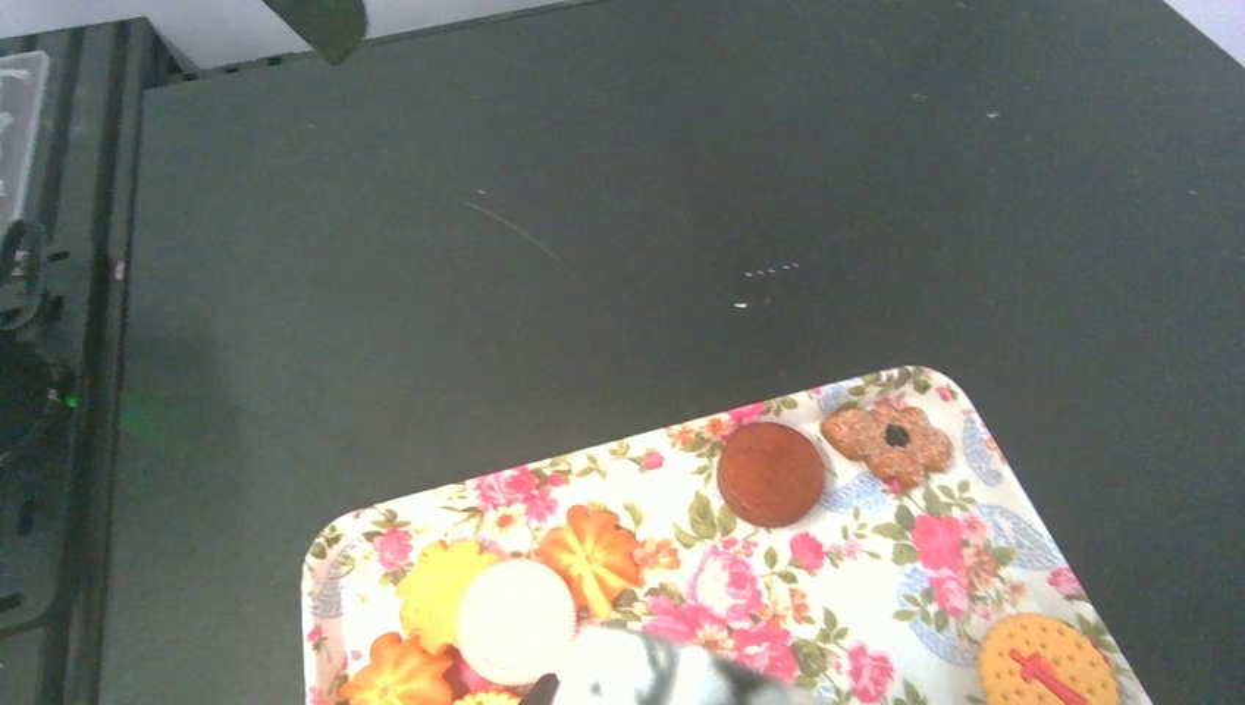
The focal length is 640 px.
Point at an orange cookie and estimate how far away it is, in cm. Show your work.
Position in the image: (1044, 664)
Endpoints: (979, 659), (1106, 659)
Span in pixels = 1106 − 979 = 127 px
Real span ≈ 4.7 cm
Distance = focal length × real span / span in pixels = 640 × 4.7 / 127 = 23.7 cm
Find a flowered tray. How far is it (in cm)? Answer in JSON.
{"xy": [849, 601], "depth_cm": 25.7}
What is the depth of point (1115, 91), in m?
0.414
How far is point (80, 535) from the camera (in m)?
0.271
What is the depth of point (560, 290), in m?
0.336
